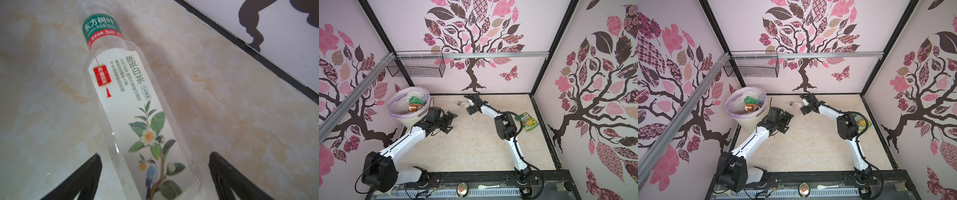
Q1. Give the horizontal offset in the image from the fingertips to the bottle @ x=134, y=112.
A1. Approximately 1.4 centimetres left.

Q2. How far ahead of the fingertips is the bottle @ x=134, y=112, measured along the gripper's pointing direction?
A2. Looks like 1.0 centimetres.

Q3. What is the vertical displacement of the bottle @ x=134, y=112 from the gripper axis in the tool frame?
A3. 3.7 centimetres up in the tool frame.

